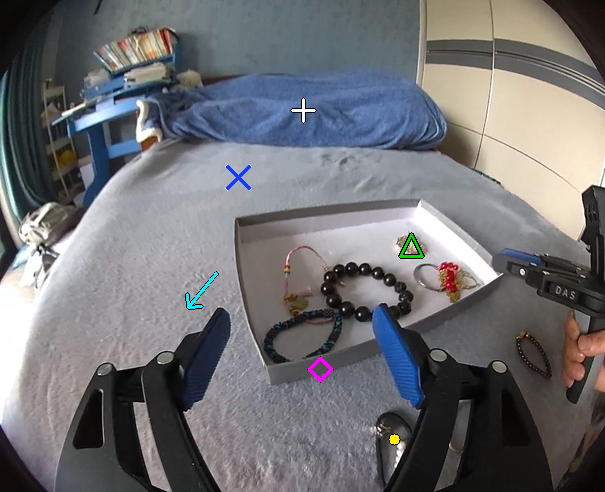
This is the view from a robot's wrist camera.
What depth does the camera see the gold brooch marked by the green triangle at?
about 0.290 m
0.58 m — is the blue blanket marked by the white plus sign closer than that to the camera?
nope
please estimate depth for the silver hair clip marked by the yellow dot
about 0.113 m
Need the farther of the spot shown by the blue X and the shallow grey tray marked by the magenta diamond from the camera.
the spot shown by the blue X
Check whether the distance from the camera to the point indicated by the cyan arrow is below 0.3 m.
yep
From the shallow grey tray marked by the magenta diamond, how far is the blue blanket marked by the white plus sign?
about 0.935 m
